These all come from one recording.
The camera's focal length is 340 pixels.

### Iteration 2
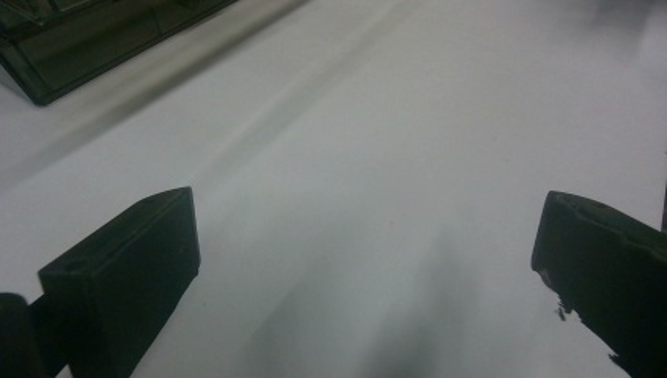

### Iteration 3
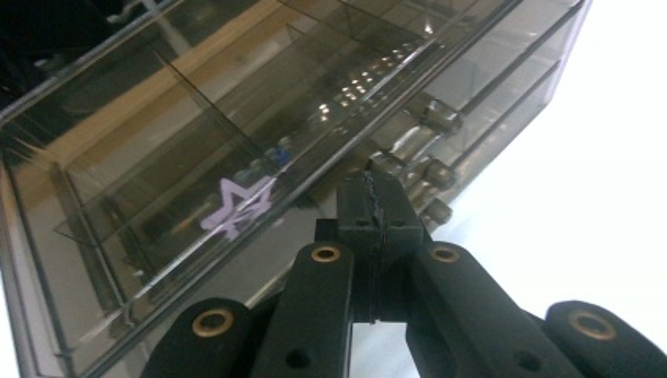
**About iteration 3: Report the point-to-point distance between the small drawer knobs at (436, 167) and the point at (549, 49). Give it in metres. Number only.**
0.082

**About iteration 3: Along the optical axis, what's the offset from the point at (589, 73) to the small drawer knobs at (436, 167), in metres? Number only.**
-0.072

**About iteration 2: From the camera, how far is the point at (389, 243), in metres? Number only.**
0.143

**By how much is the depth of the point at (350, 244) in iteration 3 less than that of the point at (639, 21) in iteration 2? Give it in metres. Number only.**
0.208

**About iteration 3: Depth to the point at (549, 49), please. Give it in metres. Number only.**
0.152

